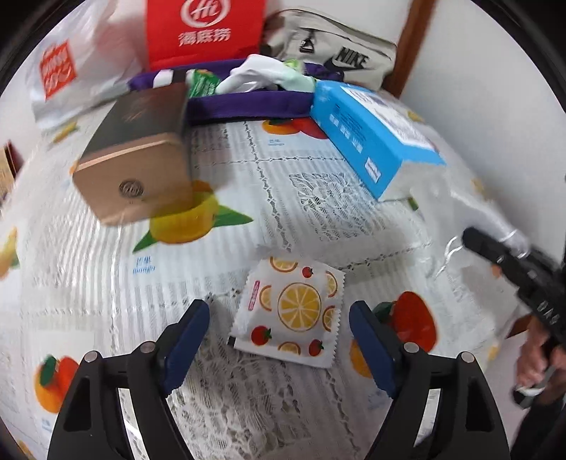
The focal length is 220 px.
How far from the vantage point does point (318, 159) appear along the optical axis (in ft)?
0.68

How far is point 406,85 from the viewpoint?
498mm

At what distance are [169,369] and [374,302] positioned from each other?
0.424 ft

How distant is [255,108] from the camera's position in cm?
21.0

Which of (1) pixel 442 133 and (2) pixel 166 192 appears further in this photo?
(1) pixel 442 133

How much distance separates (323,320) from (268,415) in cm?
6.6

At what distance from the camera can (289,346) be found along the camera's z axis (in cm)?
11.4

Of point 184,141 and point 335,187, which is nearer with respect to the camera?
point 184,141

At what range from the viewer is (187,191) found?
13.7 cm

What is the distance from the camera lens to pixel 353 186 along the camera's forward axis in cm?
19.4

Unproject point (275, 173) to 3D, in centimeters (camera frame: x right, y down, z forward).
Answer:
(-0.4, -6.3, 18.5)

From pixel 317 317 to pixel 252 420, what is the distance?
73 mm

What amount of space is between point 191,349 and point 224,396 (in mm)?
38

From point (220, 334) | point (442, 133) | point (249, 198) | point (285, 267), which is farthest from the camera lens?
point (442, 133)

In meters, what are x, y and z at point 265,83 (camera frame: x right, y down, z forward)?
(-0.019, -0.208, 0.222)

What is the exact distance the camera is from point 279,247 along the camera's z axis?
0.480 feet

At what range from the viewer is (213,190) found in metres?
0.17
